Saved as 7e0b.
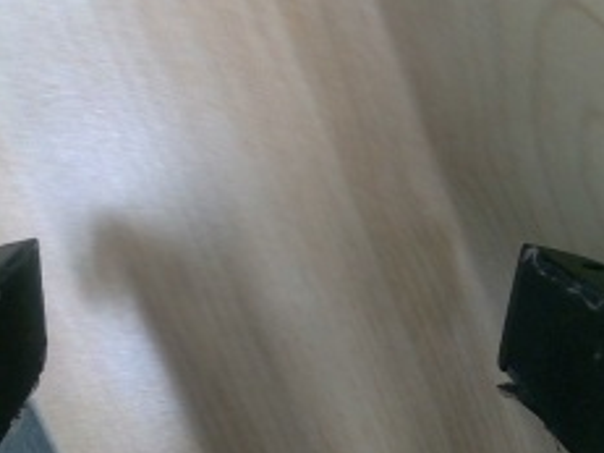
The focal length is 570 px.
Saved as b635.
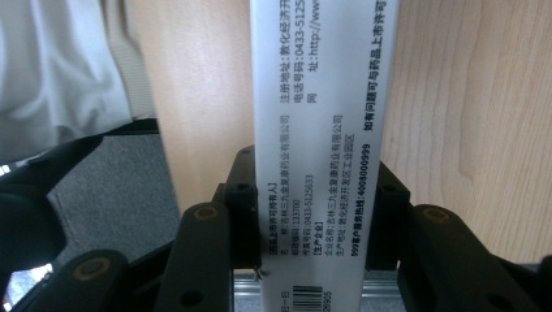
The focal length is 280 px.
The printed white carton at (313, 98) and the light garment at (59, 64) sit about 26.9 centimetres from each other.
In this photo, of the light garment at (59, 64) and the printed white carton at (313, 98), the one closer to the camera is the printed white carton.
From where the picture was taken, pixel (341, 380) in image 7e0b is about 12.2 centimetres away.
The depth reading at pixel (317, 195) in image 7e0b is 11.7 centimetres.
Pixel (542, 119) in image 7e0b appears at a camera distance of 11.8 centimetres.
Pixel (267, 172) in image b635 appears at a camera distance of 7.1 centimetres.
